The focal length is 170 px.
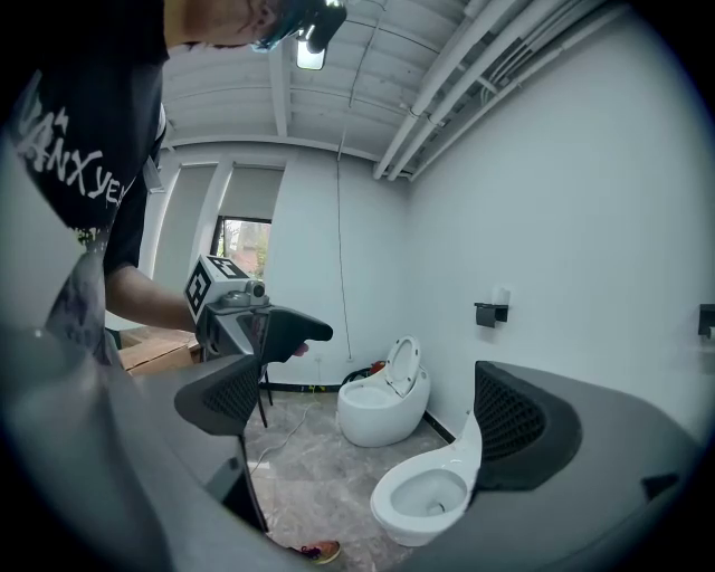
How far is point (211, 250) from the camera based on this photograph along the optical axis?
1567mm

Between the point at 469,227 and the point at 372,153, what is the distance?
56.45 inches

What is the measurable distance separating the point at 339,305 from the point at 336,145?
178.4 centimetres

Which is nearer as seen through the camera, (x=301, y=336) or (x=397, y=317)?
(x=301, y=336)

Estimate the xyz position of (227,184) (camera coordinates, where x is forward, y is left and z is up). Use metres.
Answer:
(1.594, 1.609, 1.136)

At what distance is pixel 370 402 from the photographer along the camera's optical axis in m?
1.029

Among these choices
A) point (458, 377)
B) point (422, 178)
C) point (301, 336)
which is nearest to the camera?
point (301, 336)

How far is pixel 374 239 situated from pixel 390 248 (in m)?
0.205

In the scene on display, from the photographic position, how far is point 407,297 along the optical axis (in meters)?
1.821

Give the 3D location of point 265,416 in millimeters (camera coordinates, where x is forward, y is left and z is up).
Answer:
(1018, 748, -1106)

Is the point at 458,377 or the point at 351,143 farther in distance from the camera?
the point at 351,143

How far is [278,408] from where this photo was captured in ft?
3.793

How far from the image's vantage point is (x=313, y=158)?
5.721 ft

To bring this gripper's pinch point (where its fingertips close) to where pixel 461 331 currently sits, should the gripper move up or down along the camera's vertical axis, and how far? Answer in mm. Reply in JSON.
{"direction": "down", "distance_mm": 330}

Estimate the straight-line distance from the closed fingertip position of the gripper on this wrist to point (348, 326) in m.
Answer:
1.637

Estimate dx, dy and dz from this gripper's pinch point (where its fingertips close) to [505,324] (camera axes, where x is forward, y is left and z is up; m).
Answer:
(0.657, -0.839, -0.213)

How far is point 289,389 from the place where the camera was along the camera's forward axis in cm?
142.5

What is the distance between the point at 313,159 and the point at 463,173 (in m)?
1.634

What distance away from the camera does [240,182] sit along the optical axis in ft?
5.409

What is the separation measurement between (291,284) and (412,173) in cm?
192.1

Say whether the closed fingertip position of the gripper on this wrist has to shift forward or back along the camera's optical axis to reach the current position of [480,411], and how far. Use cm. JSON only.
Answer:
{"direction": "back", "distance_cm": 5.0}

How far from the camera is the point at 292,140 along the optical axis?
149.1 cm

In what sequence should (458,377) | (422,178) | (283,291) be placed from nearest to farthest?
(458,377) → (283,291) → (422,178)

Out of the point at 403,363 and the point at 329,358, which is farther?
the point at 329,358

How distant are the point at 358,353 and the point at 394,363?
54.5 centimetres

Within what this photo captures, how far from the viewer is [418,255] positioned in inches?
67.49

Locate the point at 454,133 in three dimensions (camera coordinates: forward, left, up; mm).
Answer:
(1189, -910, 1383)
